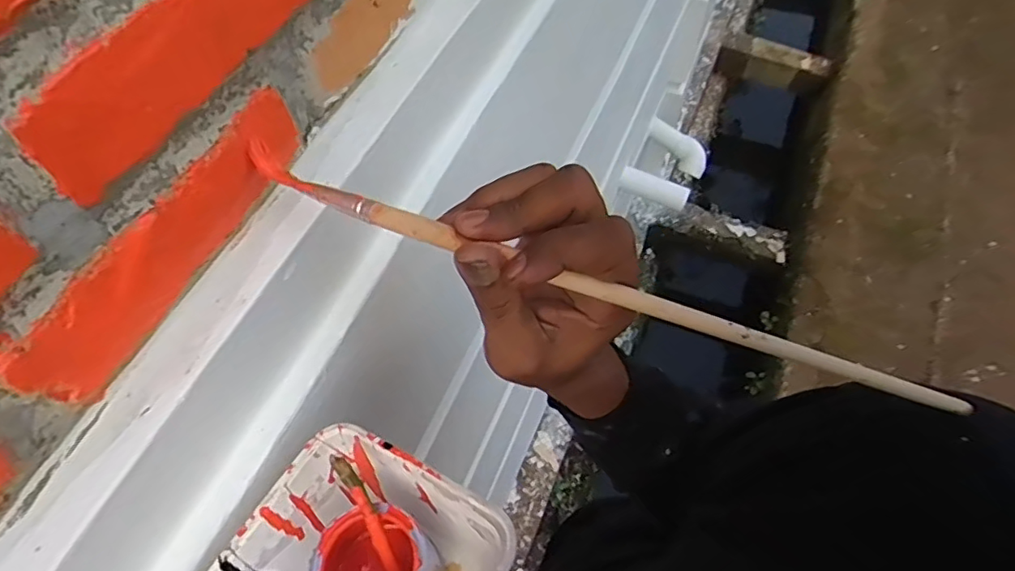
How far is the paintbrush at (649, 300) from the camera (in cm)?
24.3
